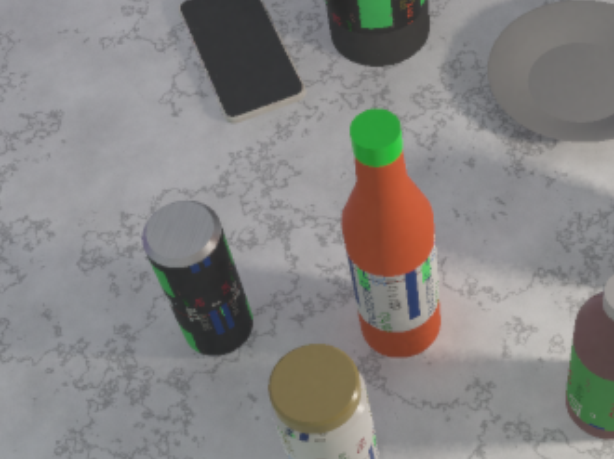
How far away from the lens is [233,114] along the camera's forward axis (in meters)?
0.989

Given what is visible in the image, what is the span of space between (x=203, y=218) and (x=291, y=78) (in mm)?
262

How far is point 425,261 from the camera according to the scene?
2.487 ft

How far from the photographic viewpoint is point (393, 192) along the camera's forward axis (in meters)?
0.705

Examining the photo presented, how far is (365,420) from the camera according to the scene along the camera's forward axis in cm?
73.3

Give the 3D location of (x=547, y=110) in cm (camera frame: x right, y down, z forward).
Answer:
(19.8, -9.8, 95.3)

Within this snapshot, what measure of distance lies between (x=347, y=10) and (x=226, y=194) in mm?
181

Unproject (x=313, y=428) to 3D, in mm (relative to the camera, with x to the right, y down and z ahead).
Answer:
(4, 120, 702)

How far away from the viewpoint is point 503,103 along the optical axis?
3.092 feet

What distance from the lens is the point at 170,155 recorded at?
0.984 metres

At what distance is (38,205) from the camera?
972mm

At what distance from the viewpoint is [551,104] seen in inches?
37.64

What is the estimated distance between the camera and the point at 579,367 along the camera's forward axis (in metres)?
0.738

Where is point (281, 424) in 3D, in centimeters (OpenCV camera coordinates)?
(-1.6, 12.1, 72.1)
